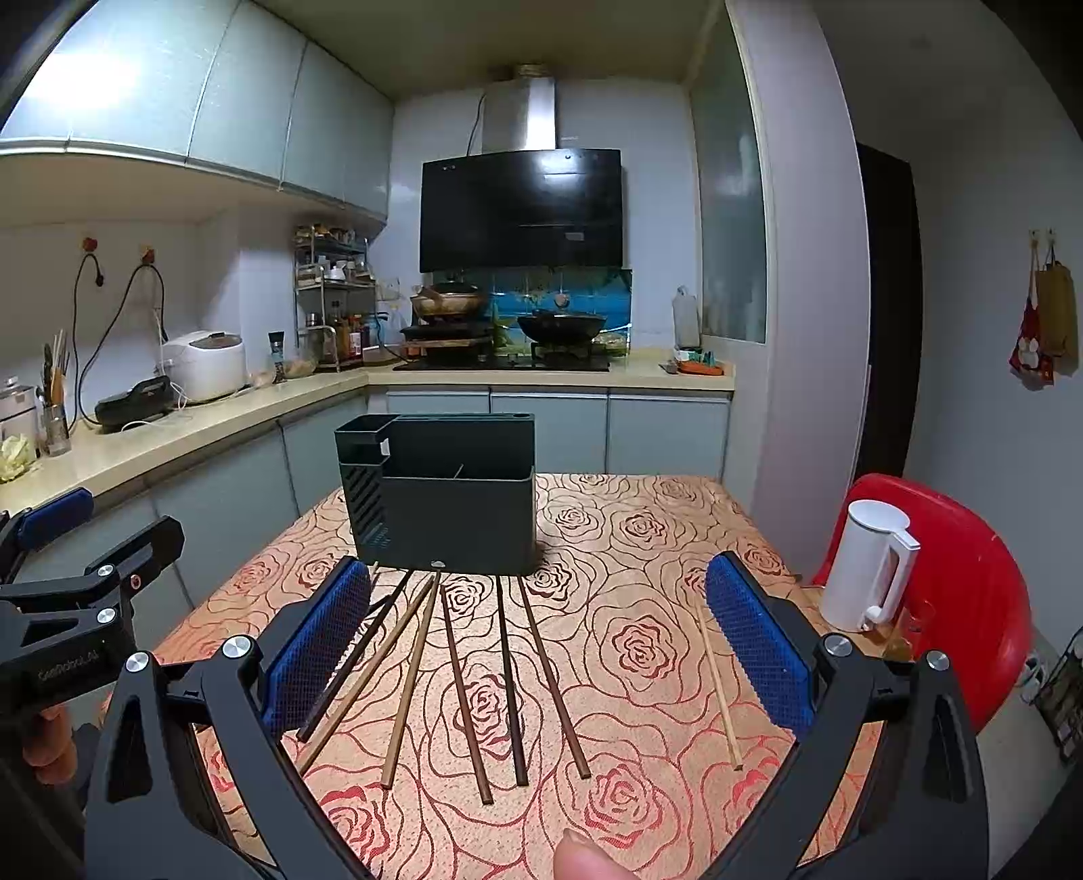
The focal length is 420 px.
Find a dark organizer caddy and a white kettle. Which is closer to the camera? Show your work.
Dark organizer caddy: at (434, 490), depth ≈ 41.1 cm
White kettle: at (863, 594), depth ≈ 54.2 cm
Depths: 41.1 < 54.2
Answer: dark organizer caddy
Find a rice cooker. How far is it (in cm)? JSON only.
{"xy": [204, 361], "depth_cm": 90.1}
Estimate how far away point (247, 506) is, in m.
0.797
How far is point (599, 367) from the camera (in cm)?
133.3
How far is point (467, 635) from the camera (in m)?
0.345
